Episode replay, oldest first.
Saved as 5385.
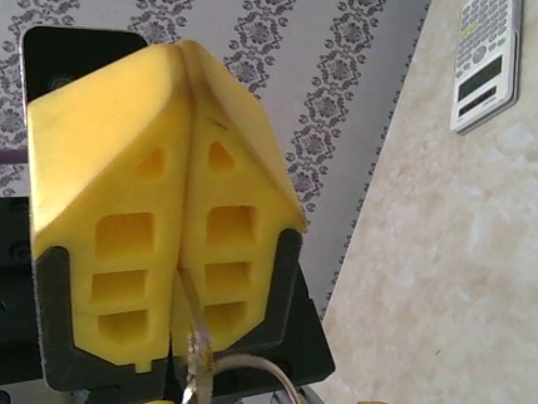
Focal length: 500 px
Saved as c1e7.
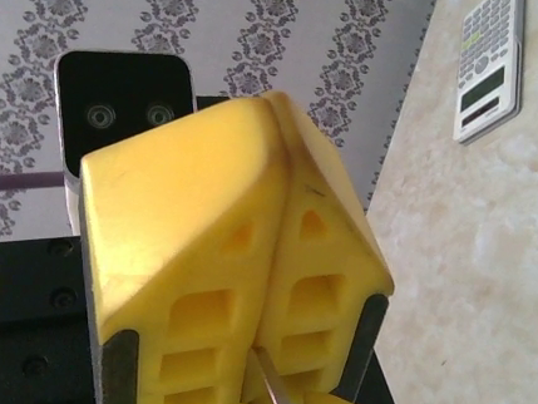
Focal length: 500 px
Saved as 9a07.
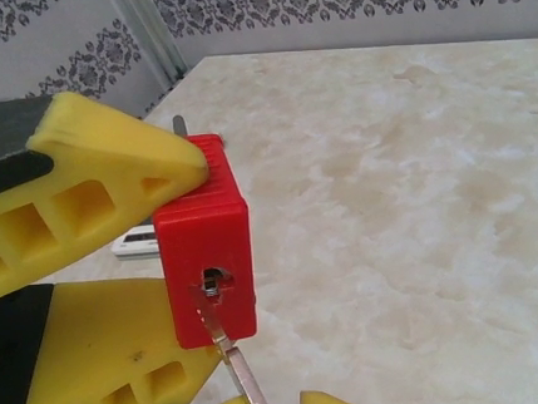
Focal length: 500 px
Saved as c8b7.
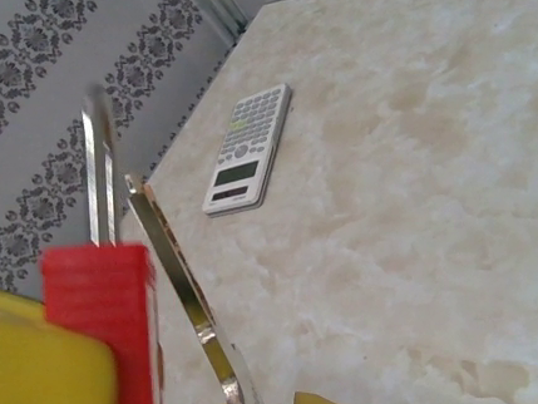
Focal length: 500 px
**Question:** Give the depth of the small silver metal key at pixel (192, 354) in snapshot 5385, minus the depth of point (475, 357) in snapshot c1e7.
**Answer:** -30.2 cm

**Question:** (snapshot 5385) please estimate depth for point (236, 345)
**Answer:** 11.3 cm

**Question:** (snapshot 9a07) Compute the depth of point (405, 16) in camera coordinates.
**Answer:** 56.2 cm

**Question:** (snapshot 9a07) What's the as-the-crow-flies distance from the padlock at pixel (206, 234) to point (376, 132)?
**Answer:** 40.4 cm

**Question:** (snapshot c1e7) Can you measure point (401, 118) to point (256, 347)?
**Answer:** 64.2 cm

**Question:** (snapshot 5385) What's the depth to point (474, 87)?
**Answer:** 50.4 cm

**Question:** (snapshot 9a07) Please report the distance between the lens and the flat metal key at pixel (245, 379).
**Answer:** 8.5 cm

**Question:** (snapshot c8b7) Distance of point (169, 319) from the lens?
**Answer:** 49.4 cm

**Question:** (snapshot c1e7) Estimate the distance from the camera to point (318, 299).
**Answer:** 8.3 cm

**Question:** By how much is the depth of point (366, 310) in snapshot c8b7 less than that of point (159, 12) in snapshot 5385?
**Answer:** 32.6 cm

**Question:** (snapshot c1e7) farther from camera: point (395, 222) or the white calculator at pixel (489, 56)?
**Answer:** point (395, 222)

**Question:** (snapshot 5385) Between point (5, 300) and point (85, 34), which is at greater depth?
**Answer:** point (85, 34)

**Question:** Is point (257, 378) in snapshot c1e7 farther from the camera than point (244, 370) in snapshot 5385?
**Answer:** no

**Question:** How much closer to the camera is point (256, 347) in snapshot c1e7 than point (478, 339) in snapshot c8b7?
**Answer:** 22.4 cm

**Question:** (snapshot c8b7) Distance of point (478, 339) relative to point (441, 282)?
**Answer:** 4.9 cm

